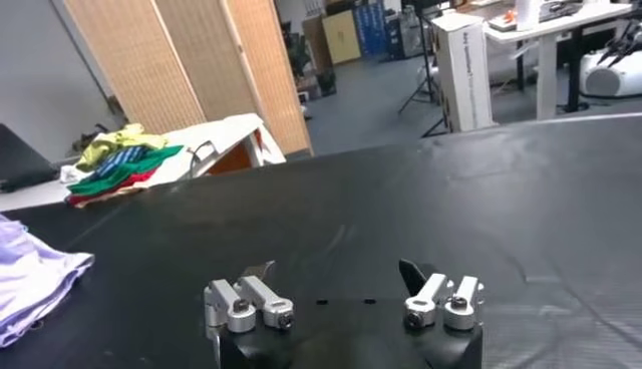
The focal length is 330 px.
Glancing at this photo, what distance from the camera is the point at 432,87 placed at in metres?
3.331

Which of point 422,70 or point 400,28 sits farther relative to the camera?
point 400,28

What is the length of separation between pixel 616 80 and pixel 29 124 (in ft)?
16.277

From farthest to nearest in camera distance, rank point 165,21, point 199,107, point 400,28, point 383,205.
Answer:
point 400,28
point 199,107
point 165,21
point 383,205

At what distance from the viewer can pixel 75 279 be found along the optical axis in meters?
0.517

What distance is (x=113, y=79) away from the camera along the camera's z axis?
7.183ft

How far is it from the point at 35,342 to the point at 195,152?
2.140 ft

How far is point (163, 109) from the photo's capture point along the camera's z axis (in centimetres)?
237.2

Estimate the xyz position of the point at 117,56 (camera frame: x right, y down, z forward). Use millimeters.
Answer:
(-1348, -877, 2149)

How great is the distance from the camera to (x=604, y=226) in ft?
1.001

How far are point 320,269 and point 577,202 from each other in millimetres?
281

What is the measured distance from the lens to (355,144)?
292.4 centimetres

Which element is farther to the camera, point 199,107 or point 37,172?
point 199,107

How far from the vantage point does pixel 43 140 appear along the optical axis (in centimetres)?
335.5

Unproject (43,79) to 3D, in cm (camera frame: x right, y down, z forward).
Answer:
(-290.5, -114.8, 340.1)

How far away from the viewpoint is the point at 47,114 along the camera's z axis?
11.171 feet

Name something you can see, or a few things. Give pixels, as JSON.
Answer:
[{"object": "shirt", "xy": [30, 276]}]

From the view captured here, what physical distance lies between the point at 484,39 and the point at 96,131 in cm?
410.0
